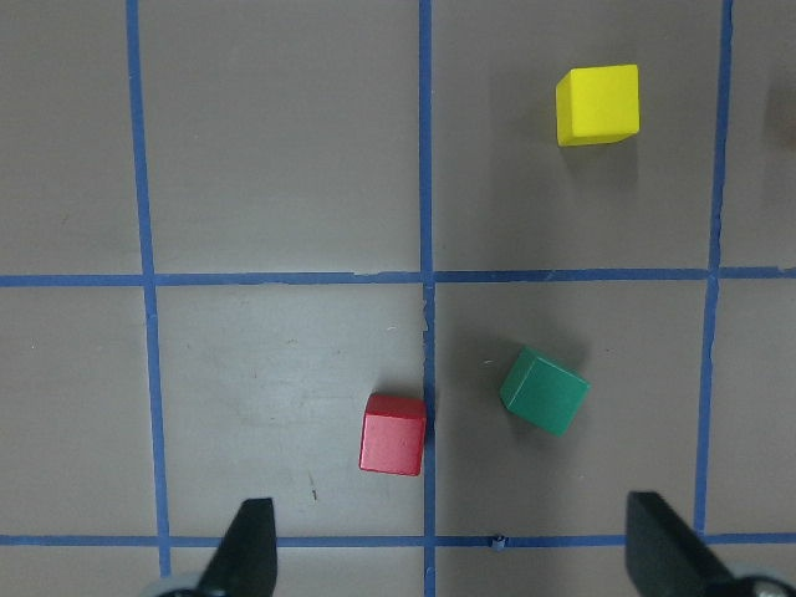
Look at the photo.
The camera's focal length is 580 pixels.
Judging by the image, which way, down or up, should the yellow block at (x=598, y=96) go to reach the green block at (x=542, y=392)?
down
in the photo, does the yellow block at (x=598, y=96) have to go down or up to get to the red block at (x=393, y=425)?
down
In the picture, is the red block at (x=393, y=425) further left or further right than the yellow block at (x=598, y=96)?
left
Which way must the green block at (x=542, y=392) move to reach the red block at (x=393, y=425), left or right?
left
Is the width of the green block at (x=542, y=392) too great for fingers that open to 4 inches? (Y/N)
N
Is the 3 inches finger gap too small to fit the red block at (x=393, y=425)? (Y/N)
N
